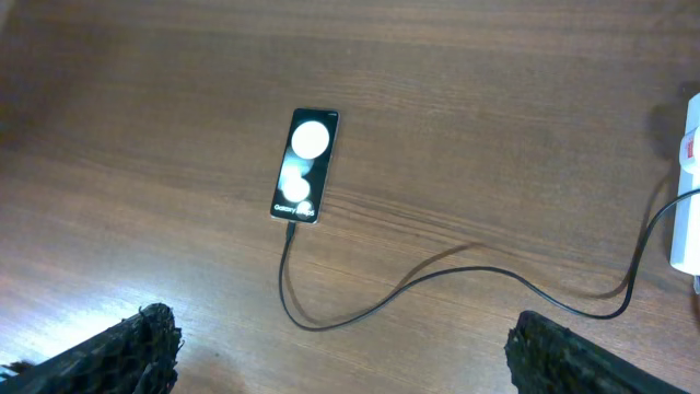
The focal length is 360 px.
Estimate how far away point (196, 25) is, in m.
0.628
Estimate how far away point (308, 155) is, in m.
0.508
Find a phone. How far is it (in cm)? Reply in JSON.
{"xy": [298, 197], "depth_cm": 49.6}
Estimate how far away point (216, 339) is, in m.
0.479
